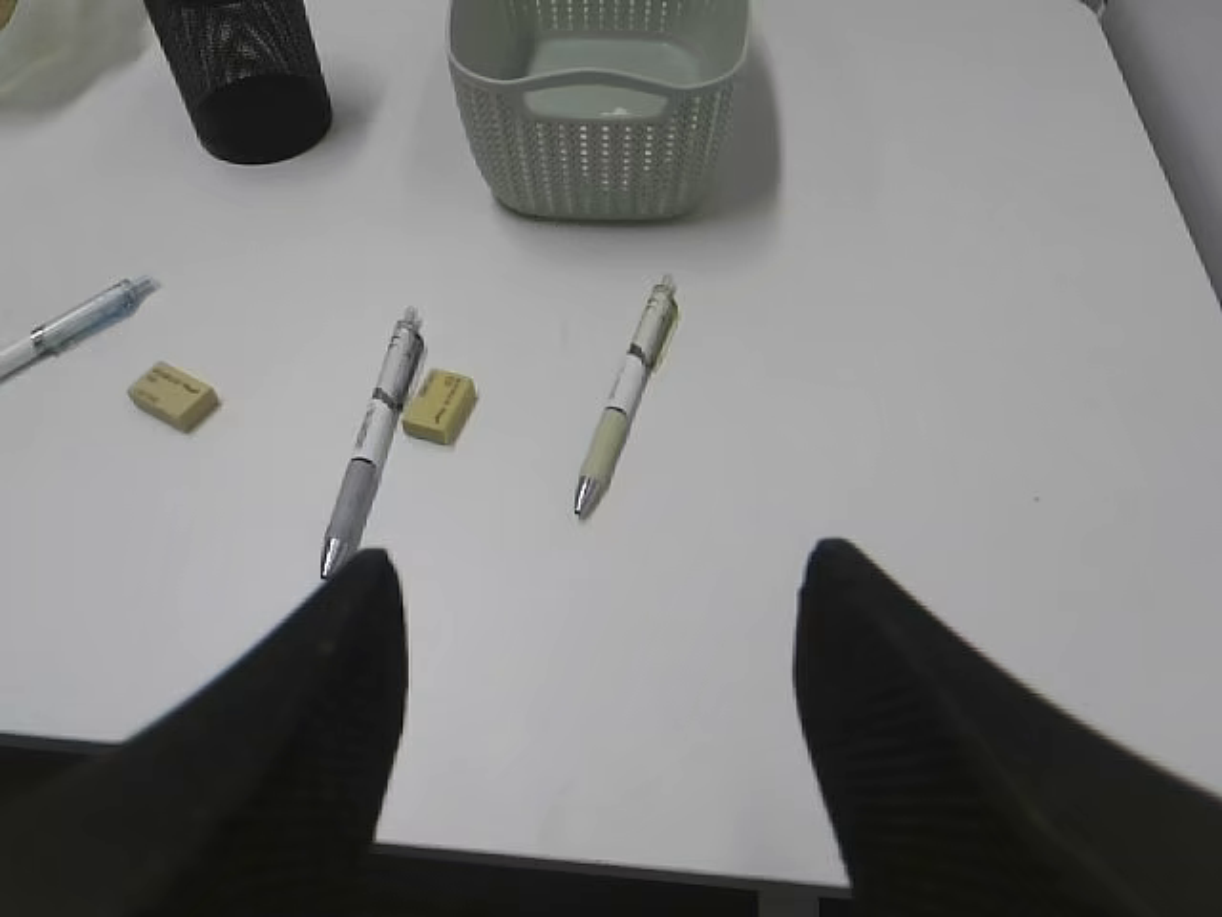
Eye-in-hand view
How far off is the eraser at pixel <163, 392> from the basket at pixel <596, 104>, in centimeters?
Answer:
24 centimeters.
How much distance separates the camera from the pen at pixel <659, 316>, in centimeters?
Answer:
45 centimeters.
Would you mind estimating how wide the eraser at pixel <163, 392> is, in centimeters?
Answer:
2 centimeters.
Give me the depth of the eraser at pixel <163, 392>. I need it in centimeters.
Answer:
42 centimeters.
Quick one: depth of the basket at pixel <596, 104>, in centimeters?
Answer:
46 centimeters.
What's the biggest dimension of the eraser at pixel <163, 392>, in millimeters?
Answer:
33 millimeters.
